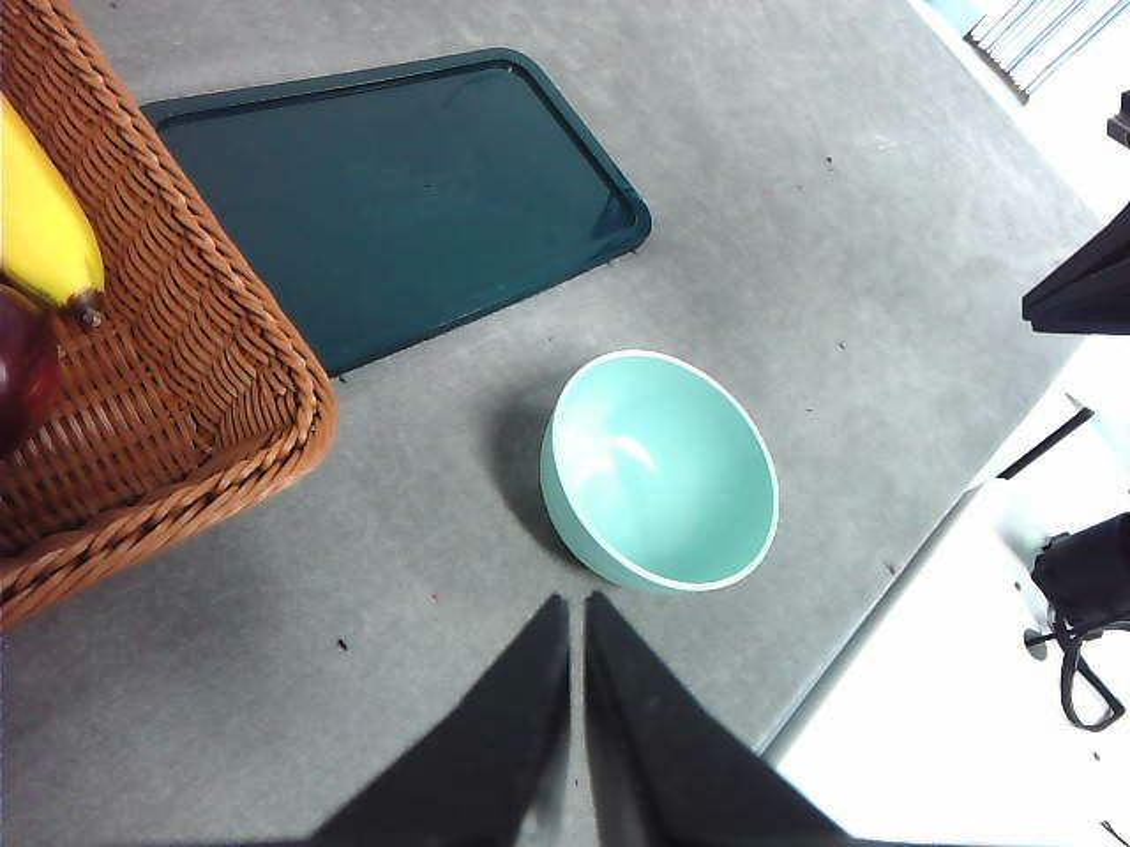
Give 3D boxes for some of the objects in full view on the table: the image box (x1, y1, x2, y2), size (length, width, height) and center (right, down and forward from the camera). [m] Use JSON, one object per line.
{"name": "mint green bowl", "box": [540, 351, 779, 591], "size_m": [0.124, 0.119, 0.046], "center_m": [0.041, 0.031, 0.398]}

